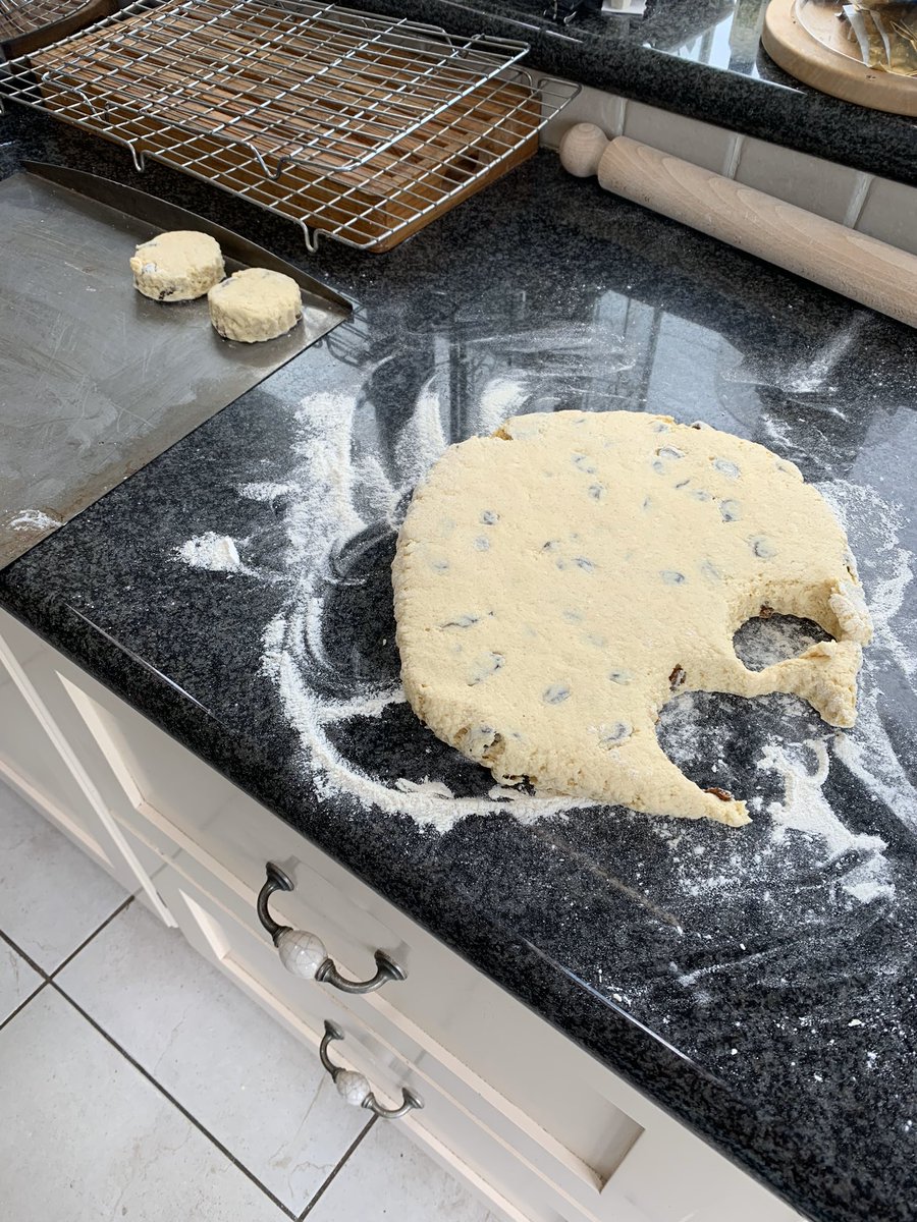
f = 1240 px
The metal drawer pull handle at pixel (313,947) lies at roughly 71cm from the camera.
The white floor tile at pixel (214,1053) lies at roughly 113cm from the camera.
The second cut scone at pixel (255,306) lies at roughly 82cm from the camera.
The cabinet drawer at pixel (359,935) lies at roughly 72cm from the camera.
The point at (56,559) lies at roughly 71cm from the camera.
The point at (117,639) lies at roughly 67cm from the camera.
